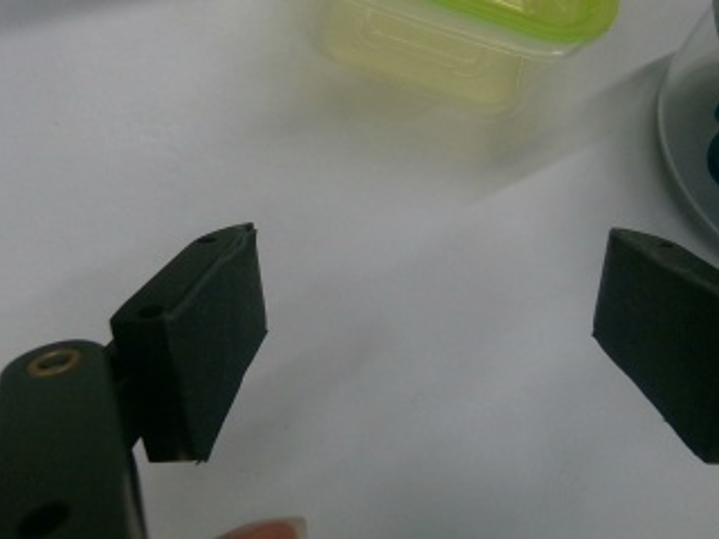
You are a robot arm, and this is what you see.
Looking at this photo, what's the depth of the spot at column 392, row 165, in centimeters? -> Approx. 17.0 cm
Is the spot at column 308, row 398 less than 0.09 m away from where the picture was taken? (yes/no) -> No
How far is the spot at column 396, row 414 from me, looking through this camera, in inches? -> Approx. 5.4 in
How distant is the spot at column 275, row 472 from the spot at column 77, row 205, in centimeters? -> Approx. 9.9 cm
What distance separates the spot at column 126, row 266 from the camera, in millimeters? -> Approx. 147 mm
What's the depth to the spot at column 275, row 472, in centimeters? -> Approx. 13.0 cm
